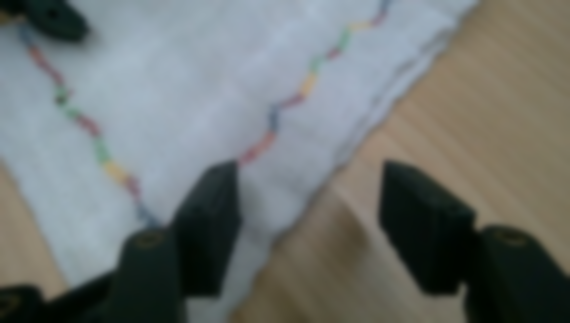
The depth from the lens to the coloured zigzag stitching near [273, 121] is 10.9 cm.
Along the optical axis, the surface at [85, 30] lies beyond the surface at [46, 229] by 2.6 cm.
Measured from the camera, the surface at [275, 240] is 10.5 cm away.
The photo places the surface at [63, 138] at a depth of 9.7 cm.
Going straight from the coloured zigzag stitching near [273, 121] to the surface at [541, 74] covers 16.1 cm.
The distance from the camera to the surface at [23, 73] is 12.0 cm.
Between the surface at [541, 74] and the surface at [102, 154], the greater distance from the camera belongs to the surface at [541, 74].
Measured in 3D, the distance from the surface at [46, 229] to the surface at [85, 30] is 8.5 cm.
